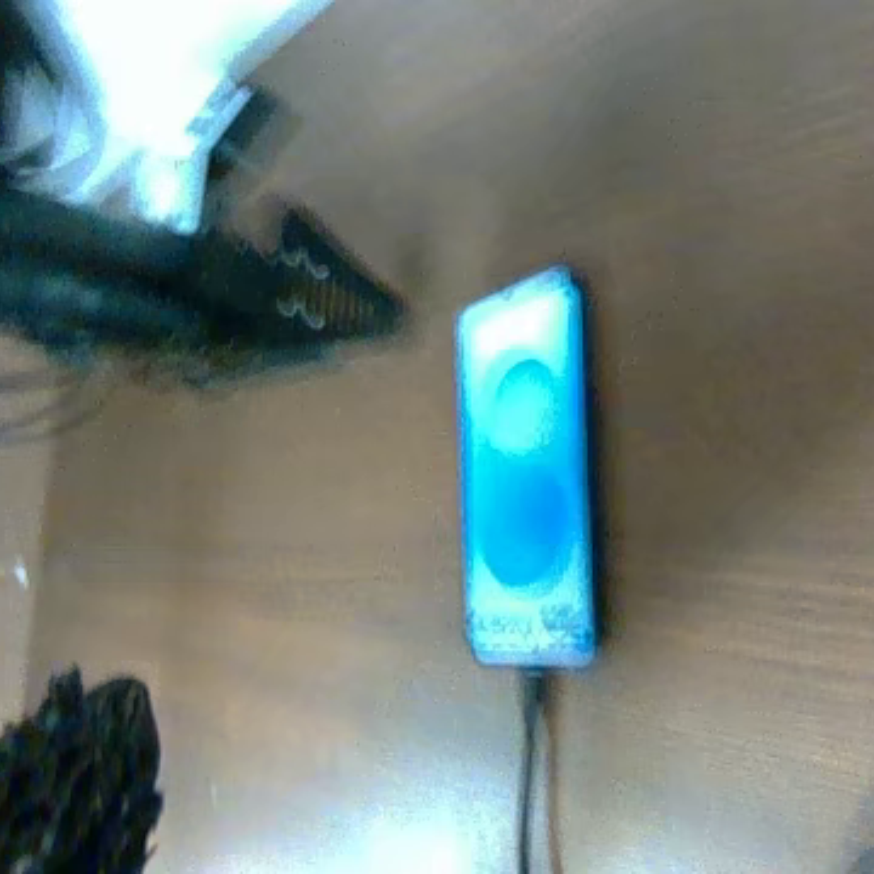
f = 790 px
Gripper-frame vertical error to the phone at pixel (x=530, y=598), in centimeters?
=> down 12.4cm
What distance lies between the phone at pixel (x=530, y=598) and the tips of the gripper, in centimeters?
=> 23.0cm
